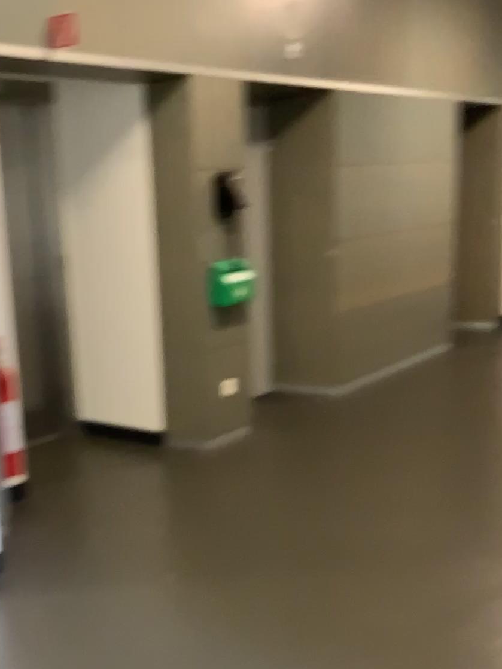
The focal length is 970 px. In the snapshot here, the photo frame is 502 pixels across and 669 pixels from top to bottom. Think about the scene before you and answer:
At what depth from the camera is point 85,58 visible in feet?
14.9

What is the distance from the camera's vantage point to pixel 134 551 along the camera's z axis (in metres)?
4.11

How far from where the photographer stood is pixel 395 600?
354cm

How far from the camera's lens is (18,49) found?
415 centimetres

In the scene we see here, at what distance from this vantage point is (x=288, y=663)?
3089mm

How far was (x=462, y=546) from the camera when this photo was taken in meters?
4.06

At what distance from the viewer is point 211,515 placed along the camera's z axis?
4.54 m
